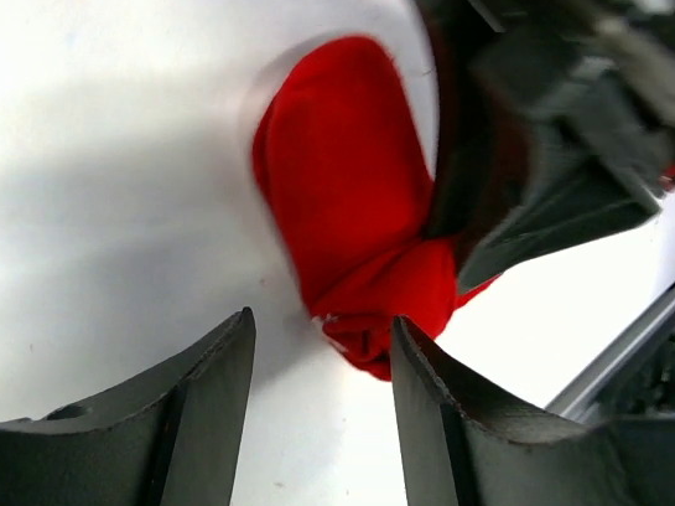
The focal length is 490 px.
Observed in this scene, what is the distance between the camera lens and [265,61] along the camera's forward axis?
0.546 ft

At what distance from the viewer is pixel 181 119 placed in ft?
0.496

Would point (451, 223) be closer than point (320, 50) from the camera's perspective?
No

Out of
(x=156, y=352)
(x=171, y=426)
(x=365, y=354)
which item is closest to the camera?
(x=171, y=426)

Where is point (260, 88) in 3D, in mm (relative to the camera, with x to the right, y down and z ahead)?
(-26, -56, 166)

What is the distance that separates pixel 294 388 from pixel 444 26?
0.442ft

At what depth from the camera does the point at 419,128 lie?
0.214m

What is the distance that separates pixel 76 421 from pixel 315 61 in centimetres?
13.8

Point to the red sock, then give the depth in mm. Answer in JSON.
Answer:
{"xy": [342, 204], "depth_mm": 178}

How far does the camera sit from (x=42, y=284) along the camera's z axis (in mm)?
133

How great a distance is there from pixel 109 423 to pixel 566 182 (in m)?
0.141

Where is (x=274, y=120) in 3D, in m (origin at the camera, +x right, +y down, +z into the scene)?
(-0.021, -0.043, 0.161)

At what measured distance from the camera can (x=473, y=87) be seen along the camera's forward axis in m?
0.140

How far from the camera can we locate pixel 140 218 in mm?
147

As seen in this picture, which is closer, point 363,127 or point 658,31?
point 658,31

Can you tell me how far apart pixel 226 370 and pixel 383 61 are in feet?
0.428

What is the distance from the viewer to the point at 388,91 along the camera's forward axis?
0.611 ft

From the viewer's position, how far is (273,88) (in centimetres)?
16.9
